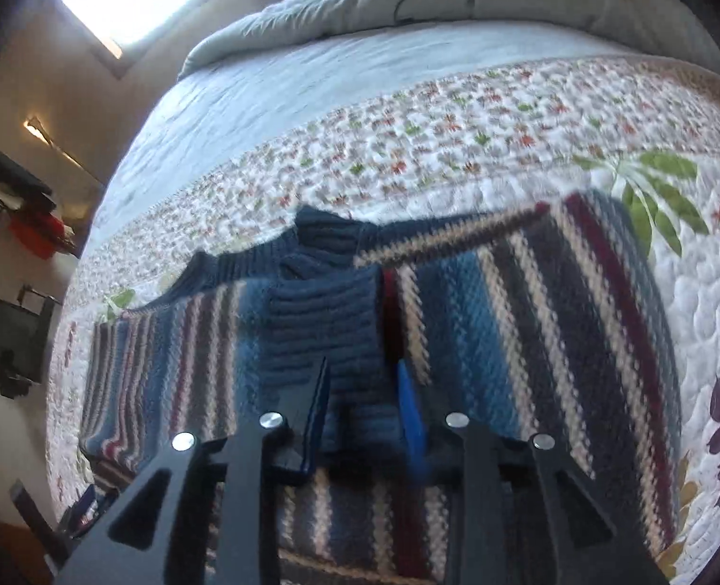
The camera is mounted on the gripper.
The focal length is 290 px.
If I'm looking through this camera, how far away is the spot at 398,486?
Approximately 10.0 cm.
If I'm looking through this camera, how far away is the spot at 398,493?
Approximately 9.8 cm.
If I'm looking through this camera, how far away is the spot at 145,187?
Approximately 45.7 cm.
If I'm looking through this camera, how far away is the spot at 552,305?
Approximately 10.0 cm.
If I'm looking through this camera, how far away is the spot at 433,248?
Approximately 14.9 cm.
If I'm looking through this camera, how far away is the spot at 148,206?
Approximately 40.0 cm.
